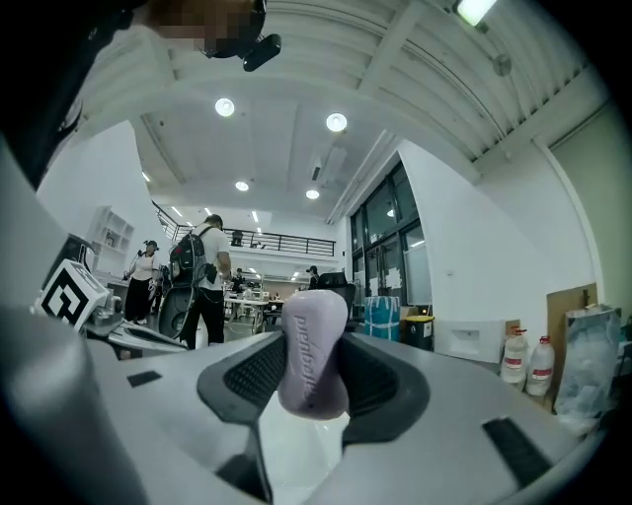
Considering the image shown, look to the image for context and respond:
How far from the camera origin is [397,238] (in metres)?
3.310

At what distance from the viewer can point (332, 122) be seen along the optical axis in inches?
106.57

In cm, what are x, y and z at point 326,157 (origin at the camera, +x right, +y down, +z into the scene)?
(26.6, -308.0, 398.4)

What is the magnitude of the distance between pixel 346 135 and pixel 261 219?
15.337 feet

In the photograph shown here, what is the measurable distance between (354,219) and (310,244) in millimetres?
2067

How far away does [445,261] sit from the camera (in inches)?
73.95

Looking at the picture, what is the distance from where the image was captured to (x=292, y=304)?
3.86 inches

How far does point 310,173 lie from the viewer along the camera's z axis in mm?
4304

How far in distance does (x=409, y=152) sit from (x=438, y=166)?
98.4 cm

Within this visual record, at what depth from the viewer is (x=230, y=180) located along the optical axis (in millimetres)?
4868

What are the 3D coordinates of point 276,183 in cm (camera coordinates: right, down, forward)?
(-153.9, -288.0, 523.3)

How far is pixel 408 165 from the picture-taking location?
8.661ft

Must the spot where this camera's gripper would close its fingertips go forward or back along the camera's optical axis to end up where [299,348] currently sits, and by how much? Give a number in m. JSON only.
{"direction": "back", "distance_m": 0.020}

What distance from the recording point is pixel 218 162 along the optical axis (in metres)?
4.085

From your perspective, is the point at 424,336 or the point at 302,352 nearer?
the point at 302,352

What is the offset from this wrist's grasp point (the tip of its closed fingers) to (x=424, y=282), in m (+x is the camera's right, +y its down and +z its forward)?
(2.090, 0.397, 2.446)

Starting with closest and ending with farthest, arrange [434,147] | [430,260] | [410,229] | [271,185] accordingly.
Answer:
1. [434,147]
2. [430,260]
3. [410,229]
4. [271,185]

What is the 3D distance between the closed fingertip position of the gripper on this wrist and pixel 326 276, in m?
1.623

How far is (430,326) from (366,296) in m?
2.550

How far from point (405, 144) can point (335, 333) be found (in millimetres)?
4224

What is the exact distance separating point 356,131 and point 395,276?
154.98 inches

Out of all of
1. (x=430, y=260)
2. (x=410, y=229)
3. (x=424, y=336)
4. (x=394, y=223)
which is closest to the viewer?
(x=424, y=336)

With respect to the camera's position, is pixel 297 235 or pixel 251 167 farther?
pixel 297 235

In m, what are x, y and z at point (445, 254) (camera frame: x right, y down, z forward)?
(1.969, -0.071, 1.886)

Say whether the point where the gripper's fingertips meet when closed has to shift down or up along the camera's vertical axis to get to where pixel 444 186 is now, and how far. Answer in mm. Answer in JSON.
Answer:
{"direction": "up", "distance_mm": 1244}

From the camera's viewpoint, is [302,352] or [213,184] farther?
[213,184]

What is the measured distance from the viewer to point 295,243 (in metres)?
6.190
